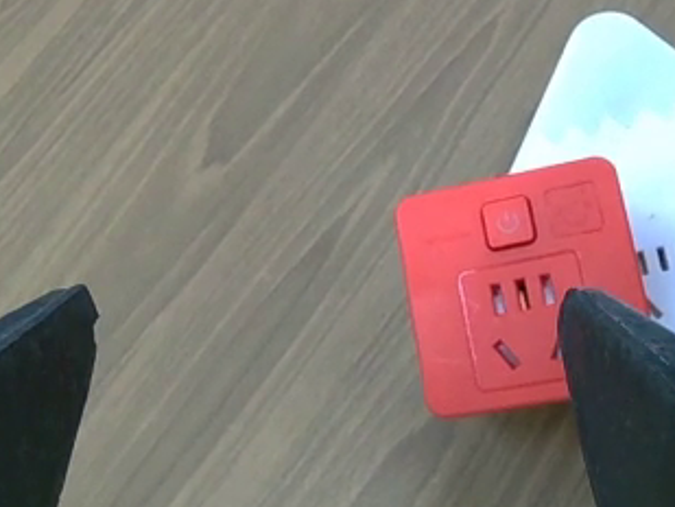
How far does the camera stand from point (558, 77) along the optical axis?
0.284 m

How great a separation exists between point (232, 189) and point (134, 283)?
57 millimetres

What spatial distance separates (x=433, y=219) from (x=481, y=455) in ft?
0.348

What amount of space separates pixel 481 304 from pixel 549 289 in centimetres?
1.8

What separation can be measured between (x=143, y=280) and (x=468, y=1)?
183 mm

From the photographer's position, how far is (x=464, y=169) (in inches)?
13.20

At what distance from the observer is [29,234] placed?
1.275 feet

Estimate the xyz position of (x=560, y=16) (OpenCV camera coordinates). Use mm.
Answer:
(93, -98, 348)

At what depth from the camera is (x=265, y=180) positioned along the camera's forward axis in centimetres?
36.2

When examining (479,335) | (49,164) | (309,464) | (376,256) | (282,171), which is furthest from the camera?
(49,164)

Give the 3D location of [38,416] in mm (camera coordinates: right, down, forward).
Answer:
(-44, 24, 127)

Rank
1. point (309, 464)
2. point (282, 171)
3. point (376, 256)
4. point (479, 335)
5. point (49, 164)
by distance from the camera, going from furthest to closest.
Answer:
point (49, 164), point (282, 171), point (376, 256), point (309, 464), point (479, 335)

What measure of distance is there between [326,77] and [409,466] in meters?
0.170

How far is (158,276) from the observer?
0.360 m

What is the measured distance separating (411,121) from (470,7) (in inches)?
2.33

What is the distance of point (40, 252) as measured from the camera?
38.3 centimetres

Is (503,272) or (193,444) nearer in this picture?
(503,272)

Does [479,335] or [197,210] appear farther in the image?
[197,210]

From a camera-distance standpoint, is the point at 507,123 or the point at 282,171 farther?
the point at 282,171

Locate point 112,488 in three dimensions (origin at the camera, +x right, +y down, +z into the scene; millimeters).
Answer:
(-85, 89, 330)

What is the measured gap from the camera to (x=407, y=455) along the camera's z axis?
301 millimetres

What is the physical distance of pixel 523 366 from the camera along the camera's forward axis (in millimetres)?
213

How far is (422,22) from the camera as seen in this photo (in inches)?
14.45
